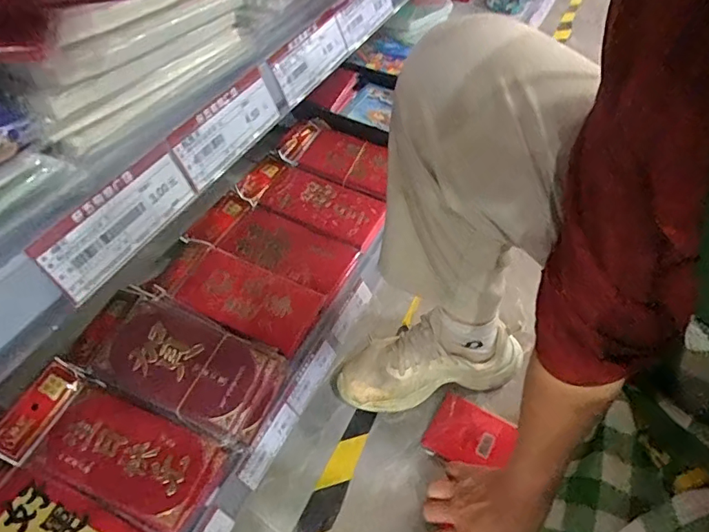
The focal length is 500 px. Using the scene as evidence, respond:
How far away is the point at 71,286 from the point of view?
24.8cm

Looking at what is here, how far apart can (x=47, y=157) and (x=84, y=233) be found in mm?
39

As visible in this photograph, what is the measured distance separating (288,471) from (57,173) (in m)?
0.50

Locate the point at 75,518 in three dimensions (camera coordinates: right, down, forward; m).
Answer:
(-0.260, 0.235, 0.463)

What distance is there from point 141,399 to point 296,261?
0.808 feet

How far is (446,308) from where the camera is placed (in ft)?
1.90

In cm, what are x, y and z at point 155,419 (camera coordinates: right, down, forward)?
(-20.4, 15.7, 51.0)

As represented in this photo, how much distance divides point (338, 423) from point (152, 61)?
1.742 feet

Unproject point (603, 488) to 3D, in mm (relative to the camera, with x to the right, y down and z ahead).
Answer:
(255, 228, 511)

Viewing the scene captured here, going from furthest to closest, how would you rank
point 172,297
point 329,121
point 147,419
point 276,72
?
point 329,121 → point 172,297 → point 147,419 → point 276,72

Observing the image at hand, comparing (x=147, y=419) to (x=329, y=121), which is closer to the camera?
(x=147, y=419)

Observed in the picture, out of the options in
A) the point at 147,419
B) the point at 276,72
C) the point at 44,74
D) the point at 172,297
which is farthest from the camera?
the point at 172,297

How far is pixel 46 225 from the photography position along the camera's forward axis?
23.6 centimetres

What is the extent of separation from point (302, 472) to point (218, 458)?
6.49 inches

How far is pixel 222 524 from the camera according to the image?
503 millimetres

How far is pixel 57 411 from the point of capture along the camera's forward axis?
1.681 feet

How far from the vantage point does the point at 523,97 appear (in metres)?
0.36

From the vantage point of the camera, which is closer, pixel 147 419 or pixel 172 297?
pixel 147 419

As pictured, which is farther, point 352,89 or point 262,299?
point 352,89

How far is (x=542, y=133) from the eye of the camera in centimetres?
36.4

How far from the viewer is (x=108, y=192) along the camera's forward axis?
0.26m

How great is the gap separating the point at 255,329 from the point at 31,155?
0.38 metres

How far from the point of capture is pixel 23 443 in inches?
19.40
